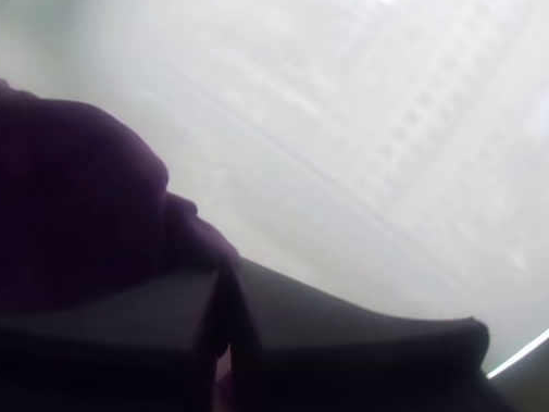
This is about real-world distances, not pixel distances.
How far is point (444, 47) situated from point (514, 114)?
0.626 feet

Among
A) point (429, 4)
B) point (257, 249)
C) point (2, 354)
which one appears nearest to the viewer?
point (2, 354)

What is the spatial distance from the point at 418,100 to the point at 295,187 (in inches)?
12.98

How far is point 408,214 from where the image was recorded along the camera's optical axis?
787mm

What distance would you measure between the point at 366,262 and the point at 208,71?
566 mm

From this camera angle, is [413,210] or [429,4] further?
[413,210]

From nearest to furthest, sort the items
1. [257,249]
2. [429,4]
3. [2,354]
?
[2,354] < [429,4] < [257,249]

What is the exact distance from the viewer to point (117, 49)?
2.621 feet

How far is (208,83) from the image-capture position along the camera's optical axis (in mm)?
789

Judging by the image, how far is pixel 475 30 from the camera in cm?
55.2

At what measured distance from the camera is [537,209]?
2.157 feet

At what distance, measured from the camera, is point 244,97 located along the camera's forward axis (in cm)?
78.7

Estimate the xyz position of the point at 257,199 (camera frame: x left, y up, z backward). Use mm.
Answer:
(40, 15, -855)

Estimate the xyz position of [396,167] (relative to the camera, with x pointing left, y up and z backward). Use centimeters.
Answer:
(-25.6, 7.5, -75.2)

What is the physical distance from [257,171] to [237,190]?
65mm

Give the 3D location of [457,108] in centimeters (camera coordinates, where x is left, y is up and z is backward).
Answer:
(-35.6, 17.6, -64.0)

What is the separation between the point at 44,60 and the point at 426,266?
3.758ft

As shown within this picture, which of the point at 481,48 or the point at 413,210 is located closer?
the point at 481,48

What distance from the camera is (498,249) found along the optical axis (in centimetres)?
73.2

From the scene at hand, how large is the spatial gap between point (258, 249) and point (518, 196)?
603 millimetres

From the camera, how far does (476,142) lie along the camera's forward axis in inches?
25.81

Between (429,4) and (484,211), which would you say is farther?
(484,211)

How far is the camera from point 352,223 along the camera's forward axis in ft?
2.734
